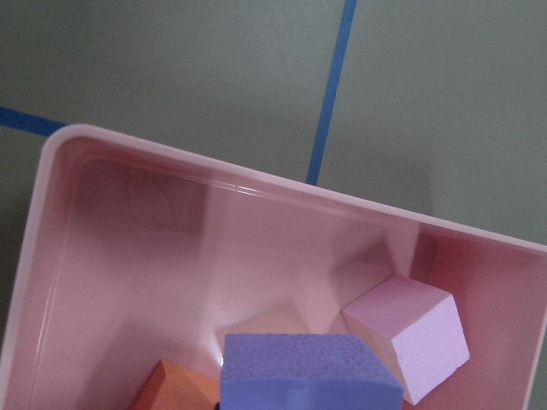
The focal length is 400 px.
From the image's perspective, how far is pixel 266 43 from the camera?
27.9cm

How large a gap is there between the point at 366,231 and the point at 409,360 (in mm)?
103

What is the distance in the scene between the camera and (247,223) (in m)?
0.287

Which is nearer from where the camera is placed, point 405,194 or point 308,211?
point 308,211

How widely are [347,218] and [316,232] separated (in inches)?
1.17

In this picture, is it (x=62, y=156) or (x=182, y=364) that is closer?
(x=62, y=156)

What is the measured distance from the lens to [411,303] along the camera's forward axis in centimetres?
30.6

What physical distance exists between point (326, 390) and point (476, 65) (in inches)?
13.83

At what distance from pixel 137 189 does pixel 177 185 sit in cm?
2.5

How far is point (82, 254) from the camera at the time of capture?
9.65 inches

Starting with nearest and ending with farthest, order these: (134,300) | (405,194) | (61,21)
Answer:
1. (61,21)
2. (134,300)
3. (405,194)

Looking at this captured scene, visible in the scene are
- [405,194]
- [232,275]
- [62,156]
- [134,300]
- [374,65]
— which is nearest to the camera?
[62,156]

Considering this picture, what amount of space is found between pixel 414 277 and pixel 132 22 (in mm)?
299

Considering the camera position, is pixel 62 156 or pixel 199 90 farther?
pixel 199 90

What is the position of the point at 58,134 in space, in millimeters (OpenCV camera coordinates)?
(-80, -27, 147)

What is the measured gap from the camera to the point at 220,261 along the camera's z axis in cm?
28.2

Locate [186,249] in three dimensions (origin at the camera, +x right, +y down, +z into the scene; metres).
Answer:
(-0.059, 0.030, 0.271)

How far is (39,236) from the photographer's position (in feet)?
0.504

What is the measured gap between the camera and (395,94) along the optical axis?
32.9 centimetres

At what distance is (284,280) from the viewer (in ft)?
0.997

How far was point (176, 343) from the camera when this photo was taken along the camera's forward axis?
276 millimetres

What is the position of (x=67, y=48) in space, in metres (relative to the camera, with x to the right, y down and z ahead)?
(-0.121, -0.093, 0.231)

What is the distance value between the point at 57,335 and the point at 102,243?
2.46 inches
